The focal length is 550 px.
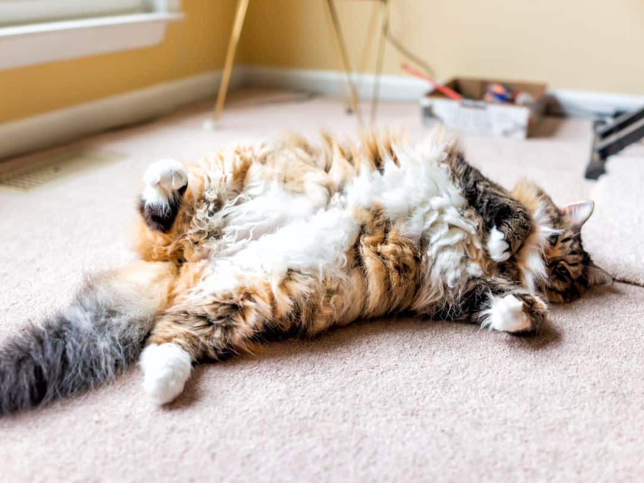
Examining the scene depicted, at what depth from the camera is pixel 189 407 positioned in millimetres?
1064

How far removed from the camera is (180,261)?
134 cm

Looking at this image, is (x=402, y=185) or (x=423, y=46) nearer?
(x=402, y=185)

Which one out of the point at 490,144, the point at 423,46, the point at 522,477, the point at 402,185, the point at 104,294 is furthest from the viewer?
the point at 423,46

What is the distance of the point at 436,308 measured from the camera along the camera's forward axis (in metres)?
1.37

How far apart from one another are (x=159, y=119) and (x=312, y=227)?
203 centimetres

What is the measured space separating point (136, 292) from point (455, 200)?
2.61 feet

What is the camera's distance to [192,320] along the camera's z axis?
1.18 meters

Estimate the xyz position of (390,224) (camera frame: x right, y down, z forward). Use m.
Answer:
(0.17, -0.04, 1.36)

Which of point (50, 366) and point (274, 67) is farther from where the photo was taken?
point (274, 67)

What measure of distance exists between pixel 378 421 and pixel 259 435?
8.9 inches

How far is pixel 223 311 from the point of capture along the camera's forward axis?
1199 millimetres

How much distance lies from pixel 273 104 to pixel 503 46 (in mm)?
1392

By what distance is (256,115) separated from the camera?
311 centimetres

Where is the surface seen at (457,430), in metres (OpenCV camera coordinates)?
(0.25, 0.35, 1.03)

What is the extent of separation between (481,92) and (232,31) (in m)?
1.69

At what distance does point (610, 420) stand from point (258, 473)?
2.24ft

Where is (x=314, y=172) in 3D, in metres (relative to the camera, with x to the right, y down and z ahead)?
(-0.02, -0.18, 1.44)

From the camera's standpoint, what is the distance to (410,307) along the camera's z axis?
1382 millimetres

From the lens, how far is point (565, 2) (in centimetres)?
299

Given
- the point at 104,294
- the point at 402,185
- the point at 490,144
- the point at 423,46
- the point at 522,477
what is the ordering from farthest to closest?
the point at 423,46
the point at 490,144
the point at 402,185
the point at 104,294
the point at 522,477

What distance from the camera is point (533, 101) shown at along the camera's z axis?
2939 mm
